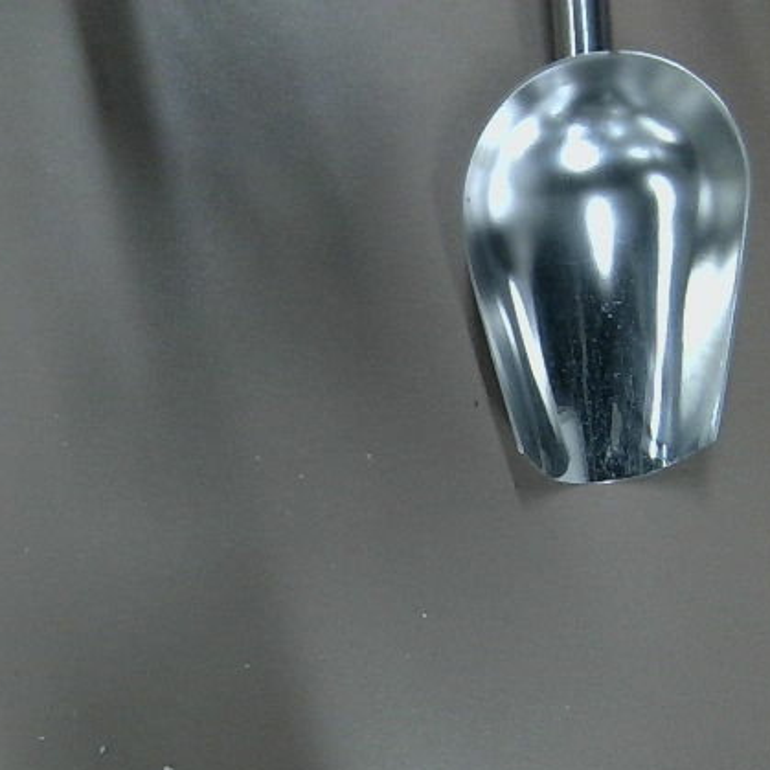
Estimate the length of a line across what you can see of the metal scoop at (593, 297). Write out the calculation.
Real size: about 14.7 cm
Opposite edges: (571, 483), (624, 52)
Size in the image = sqrt((624 - 571)^2 + (483 - 52)^2) = 434 px
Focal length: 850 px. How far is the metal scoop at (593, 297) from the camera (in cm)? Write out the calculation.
Depth = focal length * real size / size in the image = 850 * 14.7 / 434 = 28.8 cm
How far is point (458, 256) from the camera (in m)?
0.330
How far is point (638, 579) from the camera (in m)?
0.314
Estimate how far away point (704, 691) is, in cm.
30.9
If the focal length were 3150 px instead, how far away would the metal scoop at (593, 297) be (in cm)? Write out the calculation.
Depth = focal length * real size / size in the image = 3150 * 14.7 / 434 = 106.7 cm
